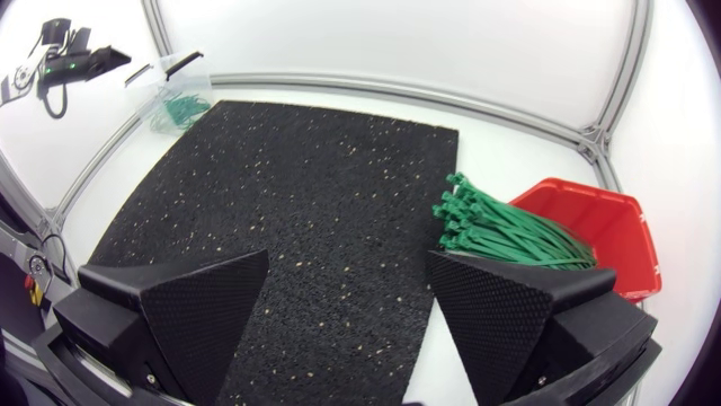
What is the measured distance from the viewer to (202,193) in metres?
0.39

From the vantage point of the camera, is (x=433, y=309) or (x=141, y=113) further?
(x=141, y=113)

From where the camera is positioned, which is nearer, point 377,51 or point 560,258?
point 560,258

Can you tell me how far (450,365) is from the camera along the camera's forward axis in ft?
0.71

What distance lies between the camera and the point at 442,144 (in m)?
0.42

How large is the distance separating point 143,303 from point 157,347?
12mm

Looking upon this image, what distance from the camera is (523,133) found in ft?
1.52

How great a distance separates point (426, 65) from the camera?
500mm

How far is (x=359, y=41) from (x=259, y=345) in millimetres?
591

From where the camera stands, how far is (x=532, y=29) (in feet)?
1.09

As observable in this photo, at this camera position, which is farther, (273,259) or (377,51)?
(377,51)

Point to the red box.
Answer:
[614, 220]

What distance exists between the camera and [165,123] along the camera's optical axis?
0.52 m

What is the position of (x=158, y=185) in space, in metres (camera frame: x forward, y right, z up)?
(0.416, -0.390, 0.010)

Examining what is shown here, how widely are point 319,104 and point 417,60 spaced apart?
0.798 feet

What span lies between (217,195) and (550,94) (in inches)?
27.49

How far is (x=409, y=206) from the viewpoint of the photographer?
34.7 cm

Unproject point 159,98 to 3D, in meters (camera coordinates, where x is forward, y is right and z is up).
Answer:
(0.429, -0.426, 0.205)
